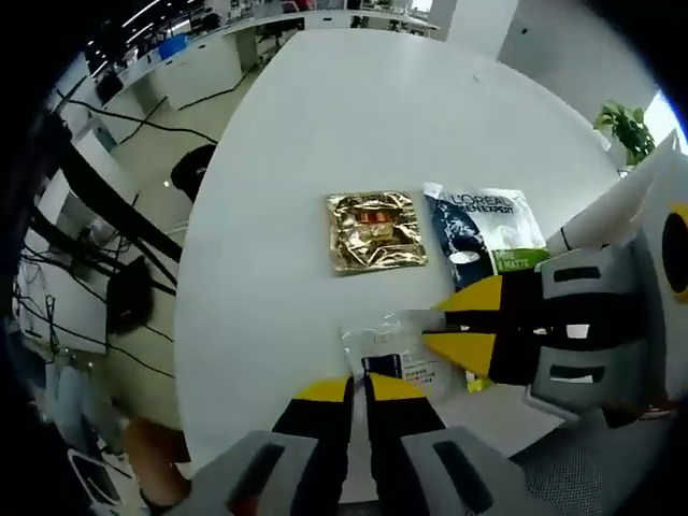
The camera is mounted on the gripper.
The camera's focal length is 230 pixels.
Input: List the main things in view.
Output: Packets, white table, gripper jaws, cables, plant
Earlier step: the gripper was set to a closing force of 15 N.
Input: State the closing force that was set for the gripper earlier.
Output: The gripper's closing force was set to 15 N.
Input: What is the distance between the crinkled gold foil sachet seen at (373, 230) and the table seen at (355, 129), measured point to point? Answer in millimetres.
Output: 121 mm.
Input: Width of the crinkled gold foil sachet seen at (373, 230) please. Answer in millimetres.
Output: 63 mm.
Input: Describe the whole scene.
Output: A white table in an office-like room holds several small packets, including a shiny gold one and a L'Oreal Men Expert one. Grippers with yellow-tipped black jaws reach in from the bottom and right, close to a clear and white packet. Desks and loose cables are on the left, and a green plant is on the right.
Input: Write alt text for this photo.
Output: Yellow-tipped gripper jaws reach toward small packets on a white table in an office.
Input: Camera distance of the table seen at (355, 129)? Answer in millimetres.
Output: 194 mm.
